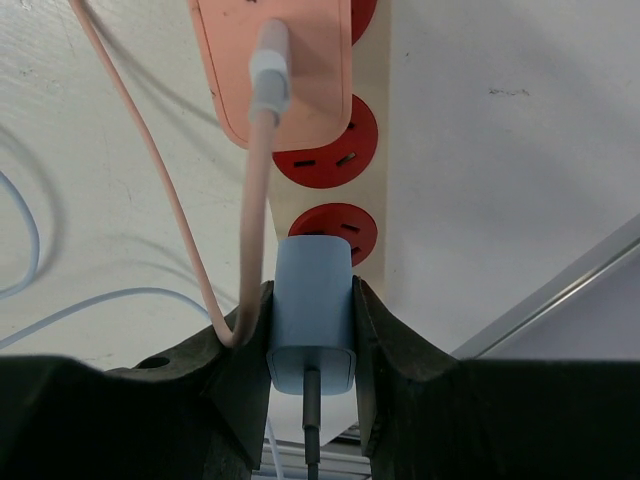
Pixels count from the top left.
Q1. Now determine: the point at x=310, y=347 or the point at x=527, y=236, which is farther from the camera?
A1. The point at x=527, y=236 is more distant.

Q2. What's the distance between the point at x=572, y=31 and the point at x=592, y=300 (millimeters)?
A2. I get 212 mm.

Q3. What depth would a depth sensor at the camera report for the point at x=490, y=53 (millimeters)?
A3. 139 mm, roughly.

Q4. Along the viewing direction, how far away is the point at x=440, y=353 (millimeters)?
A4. The depth is 75 mm.

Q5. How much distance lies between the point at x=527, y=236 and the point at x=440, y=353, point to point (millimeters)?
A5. Looks like 160 mm.

